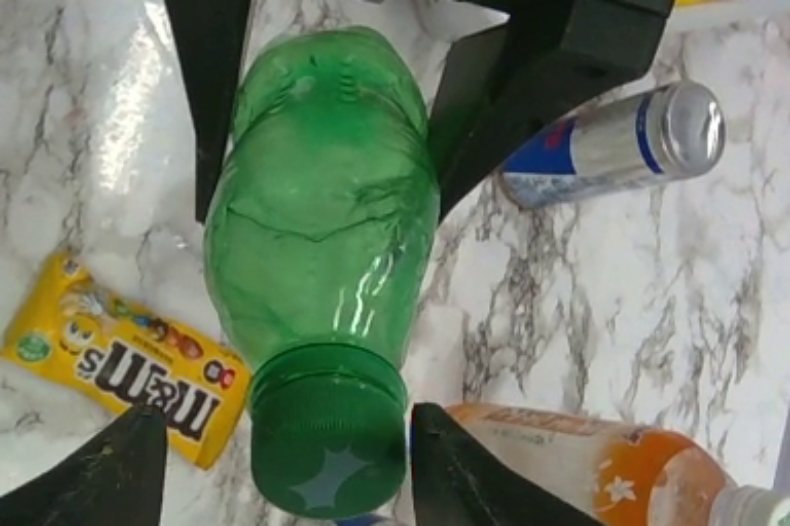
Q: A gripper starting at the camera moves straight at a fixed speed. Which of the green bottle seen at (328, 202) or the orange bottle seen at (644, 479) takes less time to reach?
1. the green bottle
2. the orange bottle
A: 1. the green bottle
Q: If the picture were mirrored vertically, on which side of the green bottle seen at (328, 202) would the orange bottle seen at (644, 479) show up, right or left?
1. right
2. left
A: 1. right
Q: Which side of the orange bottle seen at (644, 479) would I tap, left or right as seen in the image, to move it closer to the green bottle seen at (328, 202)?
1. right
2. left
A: 1. right
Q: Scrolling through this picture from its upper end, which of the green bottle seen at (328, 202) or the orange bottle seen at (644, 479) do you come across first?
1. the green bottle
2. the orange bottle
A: 1. the green bottle
